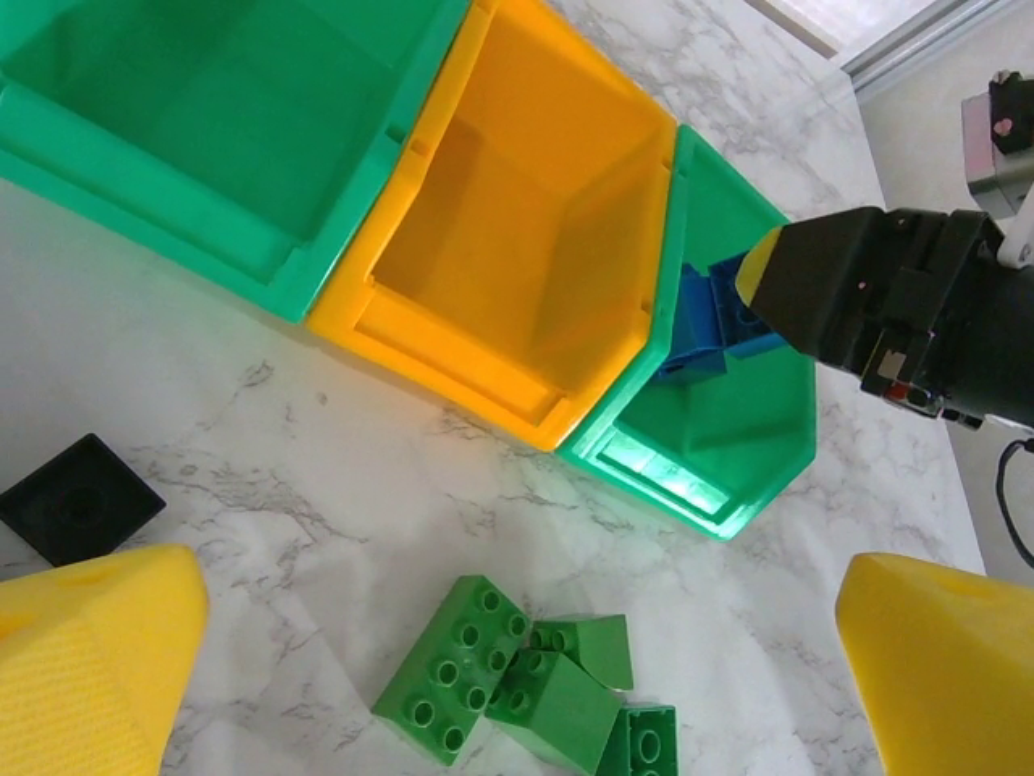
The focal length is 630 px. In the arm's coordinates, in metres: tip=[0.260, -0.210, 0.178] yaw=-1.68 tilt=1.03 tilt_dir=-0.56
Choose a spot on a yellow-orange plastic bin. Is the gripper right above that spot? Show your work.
Yellow-orange plastic bin: pixel (496, 275)
Spot straight below the gripper: (242, 602)
Offset right in the image: about 0.098 m
Offset up in the image: about 0.164 m
Image right, in the arm's axes = (cos(yaw), sin(yaw)) = (cos(-1.68), sin(-1.68)) = (-0.109, -0.994)
Image up, in the arm's axes = (-sin(yaw), cos(yaw)) = (0.994, -0.109)
Move = offset right * image right + offset up * image up = 0.098 * (-0.109, -0.994) + 0.164 * (0.994, -0.109) = (0.152, -0.115) m
Goal = tip + move = (0.260, -0.210) + (0.152, -0.115) = (0.412, -0.325) m
Length of the move = sqrt(0.152^2 + (-0.115)^2) = 0.191 m
Lined up (within 0.02 m)? 0.191 >= 0.02, so no
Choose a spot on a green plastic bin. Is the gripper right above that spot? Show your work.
Green plastic bin: pixel (228, 133)
Spot straight below the gripper: (242, 602)
Offset right in the image: about -0.037 m
Offset up in the image: about 0.186 m
Image right, in the arm's axes = (cos(yaw), sin(yaw)) = (cos(-1.68), sin(-1.68)) = (-0.109, -0.994)
Image up, in the arm's axes = (-sin(yaw), cos(yaw)) = (0.994, -0.109)
Move = offset right * image right + offset up * image up = -0.037 * (-0.109, -0.994) + 0.186 * (0.994, -0.109) = (0.189, 0.017) m
Goal = tip + move = (0.260, -0.210) + (0.189, 0.017) = (0.449, -0.193) m
Length of the move = sqrt(0.189^2 + 0.017^2) = 0.190 m
Lined up (within 0.02 m)? 0.190 >= 0.02, so no
